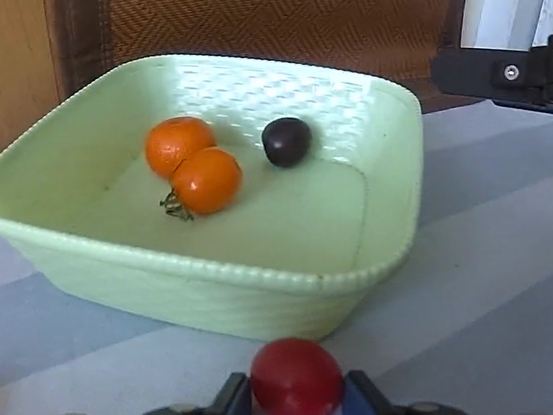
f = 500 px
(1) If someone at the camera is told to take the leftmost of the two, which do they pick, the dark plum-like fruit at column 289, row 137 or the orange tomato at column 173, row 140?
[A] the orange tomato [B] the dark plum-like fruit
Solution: A
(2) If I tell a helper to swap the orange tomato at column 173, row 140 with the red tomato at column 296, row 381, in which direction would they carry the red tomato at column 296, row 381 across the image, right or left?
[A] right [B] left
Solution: B
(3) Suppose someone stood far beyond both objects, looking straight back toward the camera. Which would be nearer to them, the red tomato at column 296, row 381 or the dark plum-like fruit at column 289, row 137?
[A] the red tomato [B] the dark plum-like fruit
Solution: B
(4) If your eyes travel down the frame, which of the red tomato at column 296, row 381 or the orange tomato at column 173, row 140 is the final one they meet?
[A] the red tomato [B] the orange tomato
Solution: A
